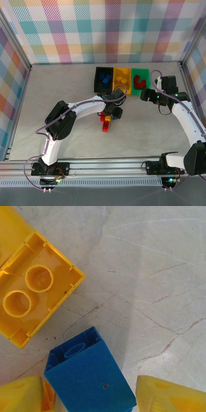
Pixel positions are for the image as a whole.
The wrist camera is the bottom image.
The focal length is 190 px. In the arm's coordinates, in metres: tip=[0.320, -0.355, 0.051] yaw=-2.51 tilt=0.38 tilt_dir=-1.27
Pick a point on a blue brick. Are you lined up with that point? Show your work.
Blue brick: pixel (89, 381)
Going straight down, the gripper lands at: (89, 386)
Error right in the image ≈ -0.001 m
Error up in the image ≈ 0.004 m
Image right, in the arm's axes = (cos(yaw), sin(yaw)) = (cos(-2.51), sin(-2.51)) = (-0.807, -0.590)
Image up, in the arm's axes = (-sin(yaw), cos(yaw)) = (0.590, -0.807)
Move = error right × image right + error up × image up = -0.001 × (-0.807, -0.590) + 0.004 × (0.590, -0.807) = (0.003, -0.003) m
Goal = tip + move = (0.320, -0.355) + (0.003, -0.003) = (0.323, -0.358) m
Length of the move = √(0.003² + (-0.003)²) = 0.004 m
Lined up (within 0.02 m)? 0.004 < 0.02, so yes
